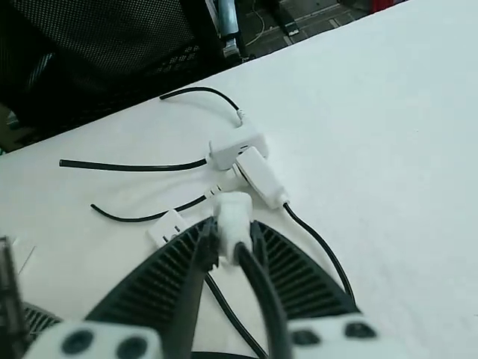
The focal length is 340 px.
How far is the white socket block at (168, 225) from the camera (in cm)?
26.6
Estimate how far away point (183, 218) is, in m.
0.301
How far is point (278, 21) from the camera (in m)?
1.738
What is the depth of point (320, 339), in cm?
7.4
